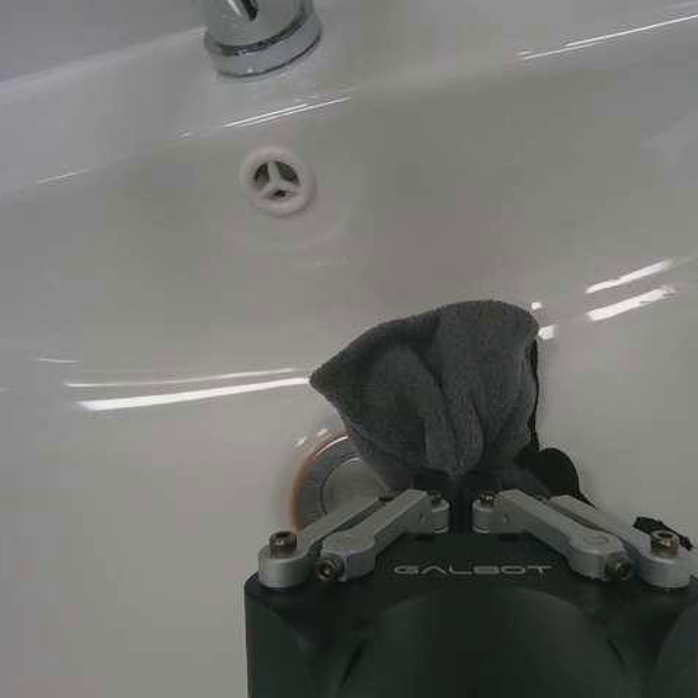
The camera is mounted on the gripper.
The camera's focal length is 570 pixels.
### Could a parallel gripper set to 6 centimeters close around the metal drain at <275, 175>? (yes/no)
yes

